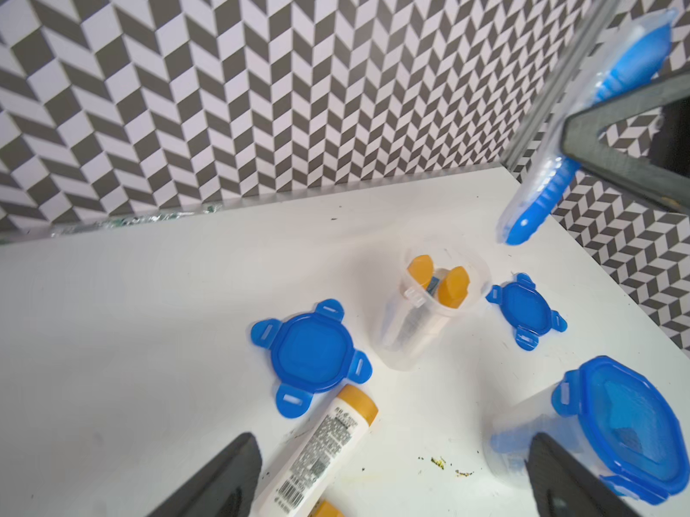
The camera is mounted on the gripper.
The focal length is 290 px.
The distance from the camera to the surface at (54,353) is 0.29 m.
From the look of it, the surface at (410,436) is 0.28 m from the camera.
The z-distance from the camera to the surface at (508,256) is 0.47 m.
Between the surface at (238,415) and the surface at (621,222), the one that comes first in depth is the surface at (238,415).
The surface at (333,18) sits 0.35 m from the camera.
From the lens, the surface at (170,456) is about 0.25 m away.
The Euclidean distance from the surface at (333,18) to the surface at (170,456) measures 0.44 m.
